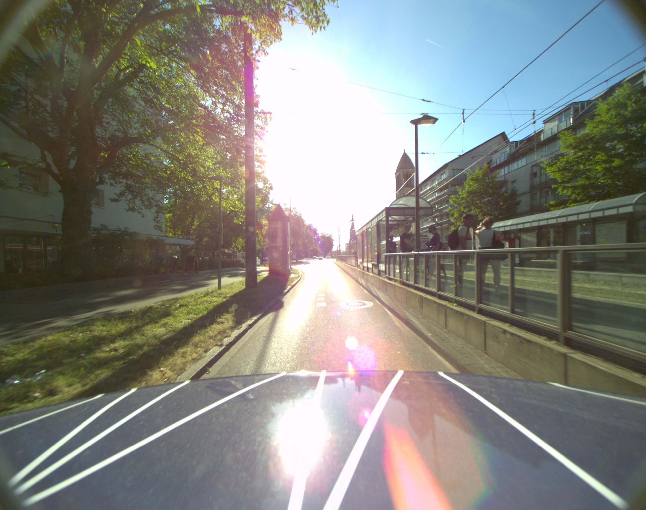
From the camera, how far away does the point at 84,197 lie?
8.63 m

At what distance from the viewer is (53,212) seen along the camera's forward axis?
516 inches

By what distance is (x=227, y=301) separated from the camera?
307 inches

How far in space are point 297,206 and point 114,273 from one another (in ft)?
218

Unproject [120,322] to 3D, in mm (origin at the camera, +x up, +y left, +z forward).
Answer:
(-1431, 4529, 5030)

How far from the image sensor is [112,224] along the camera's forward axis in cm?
1671

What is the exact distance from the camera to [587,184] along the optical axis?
59.1ft

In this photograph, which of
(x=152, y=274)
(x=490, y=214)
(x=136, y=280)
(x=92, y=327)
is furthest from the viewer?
(x=490, y=214)

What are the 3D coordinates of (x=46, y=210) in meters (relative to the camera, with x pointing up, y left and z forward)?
(2.66, 15.62, 12.78)

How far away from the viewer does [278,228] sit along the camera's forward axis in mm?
16081

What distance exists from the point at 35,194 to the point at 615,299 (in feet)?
82.8

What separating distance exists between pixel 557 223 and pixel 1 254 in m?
27.1

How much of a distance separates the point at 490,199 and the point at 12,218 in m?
46.0

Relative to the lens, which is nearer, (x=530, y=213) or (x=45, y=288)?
(x=45, y=288)

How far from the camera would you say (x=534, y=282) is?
9851 mm

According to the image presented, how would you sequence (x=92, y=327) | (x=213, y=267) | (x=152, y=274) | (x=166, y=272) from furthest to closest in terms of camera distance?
(x=213, y=267) → (x=166, y=272) → (x=152, y=274) → (x=92, y=327)

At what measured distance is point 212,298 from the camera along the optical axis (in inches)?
310

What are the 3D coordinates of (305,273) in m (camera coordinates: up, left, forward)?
(-1.42, 1.69, 20.32)

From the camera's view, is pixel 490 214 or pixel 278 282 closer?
pixel 278 282

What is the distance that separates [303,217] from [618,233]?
63.7m

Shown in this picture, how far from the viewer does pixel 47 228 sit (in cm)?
1128

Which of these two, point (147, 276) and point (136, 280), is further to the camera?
point (147, 276)

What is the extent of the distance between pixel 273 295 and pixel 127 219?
55.7 feet
